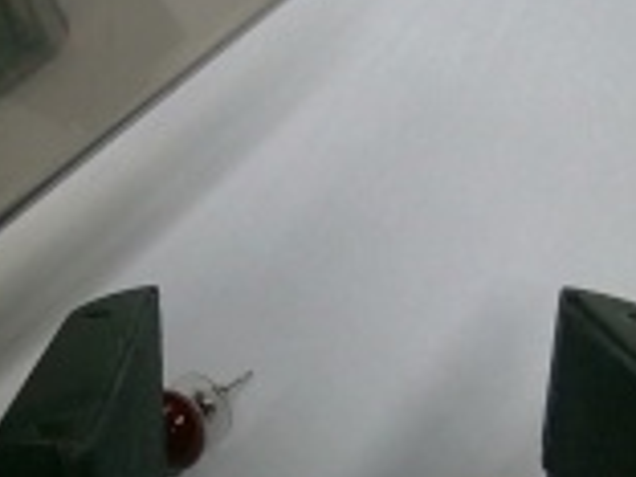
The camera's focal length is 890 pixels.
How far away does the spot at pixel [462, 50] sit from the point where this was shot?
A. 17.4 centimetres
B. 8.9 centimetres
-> A
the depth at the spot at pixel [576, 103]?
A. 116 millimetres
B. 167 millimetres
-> B
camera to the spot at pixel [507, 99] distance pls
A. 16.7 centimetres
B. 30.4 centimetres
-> A
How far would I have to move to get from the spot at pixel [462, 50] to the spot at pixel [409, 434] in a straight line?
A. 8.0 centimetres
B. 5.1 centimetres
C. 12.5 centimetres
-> A
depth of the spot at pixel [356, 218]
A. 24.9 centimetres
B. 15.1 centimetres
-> B
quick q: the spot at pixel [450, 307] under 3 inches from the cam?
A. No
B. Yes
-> A
